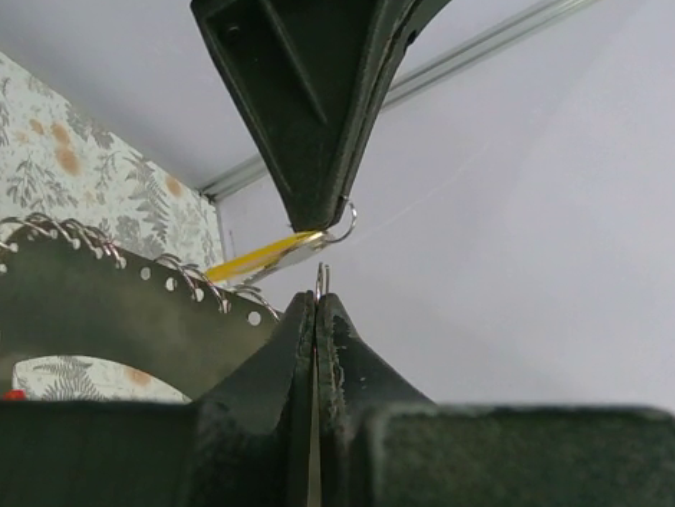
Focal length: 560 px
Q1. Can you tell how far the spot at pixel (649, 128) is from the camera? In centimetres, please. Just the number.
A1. 78.9

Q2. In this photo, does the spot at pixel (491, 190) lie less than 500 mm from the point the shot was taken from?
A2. nope

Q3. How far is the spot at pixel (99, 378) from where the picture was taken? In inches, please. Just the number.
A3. 23.9

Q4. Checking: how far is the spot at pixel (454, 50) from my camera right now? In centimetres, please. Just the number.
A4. 95.2

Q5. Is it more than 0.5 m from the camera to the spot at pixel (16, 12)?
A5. yep

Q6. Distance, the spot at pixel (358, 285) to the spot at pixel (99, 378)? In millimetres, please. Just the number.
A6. 419

